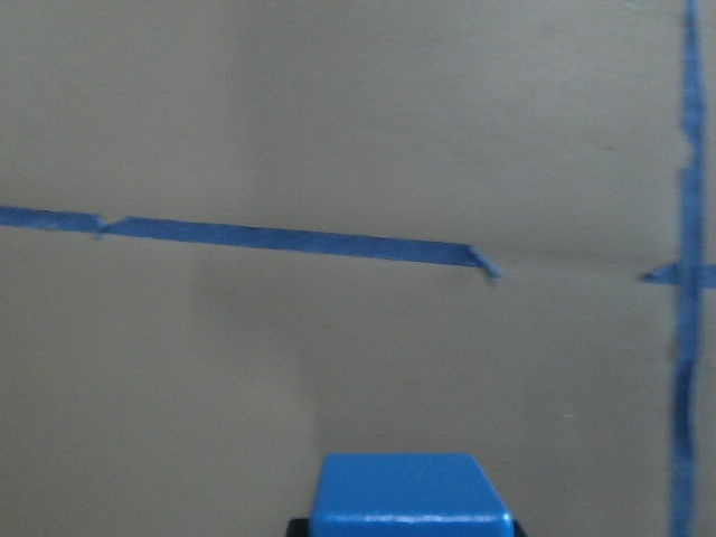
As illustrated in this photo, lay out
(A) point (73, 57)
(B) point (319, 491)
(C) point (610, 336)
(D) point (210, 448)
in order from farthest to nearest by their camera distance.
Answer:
(A) point (73, 57) > (D) point (210, 448) > (C) point (610, 336) > (B) point (319, 491)

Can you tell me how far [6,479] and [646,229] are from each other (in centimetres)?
31.9

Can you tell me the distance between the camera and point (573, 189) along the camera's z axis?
224 millimetres

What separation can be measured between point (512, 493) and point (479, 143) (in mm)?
152

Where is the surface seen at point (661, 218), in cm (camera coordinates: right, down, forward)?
(12.8, -2.0, 21.9)

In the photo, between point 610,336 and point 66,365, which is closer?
point 610,336

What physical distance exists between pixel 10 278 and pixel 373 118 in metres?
0.197

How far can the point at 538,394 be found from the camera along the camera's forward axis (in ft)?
0.719

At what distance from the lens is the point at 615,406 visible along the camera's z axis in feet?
0.705

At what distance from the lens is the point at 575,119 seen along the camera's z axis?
8.91 inches

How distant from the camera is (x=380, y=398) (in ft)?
0.751

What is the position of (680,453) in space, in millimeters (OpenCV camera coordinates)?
(131, 76, 210)

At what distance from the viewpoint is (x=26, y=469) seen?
25.0 centimetres

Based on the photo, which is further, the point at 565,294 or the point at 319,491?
the point at 565,294

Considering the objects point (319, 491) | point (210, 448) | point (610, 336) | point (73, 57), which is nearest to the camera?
point (319, 491)

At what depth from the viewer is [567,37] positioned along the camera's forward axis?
0.230 meters

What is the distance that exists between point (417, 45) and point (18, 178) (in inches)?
8.27

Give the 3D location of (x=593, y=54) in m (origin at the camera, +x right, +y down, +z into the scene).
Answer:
(0.103, -0.094, 0.228)

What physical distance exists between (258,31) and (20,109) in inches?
5.16

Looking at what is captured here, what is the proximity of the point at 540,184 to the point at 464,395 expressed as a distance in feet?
0.321

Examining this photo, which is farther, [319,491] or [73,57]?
[73,57]

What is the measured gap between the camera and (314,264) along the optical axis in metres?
0.238

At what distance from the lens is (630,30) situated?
0.227 meters
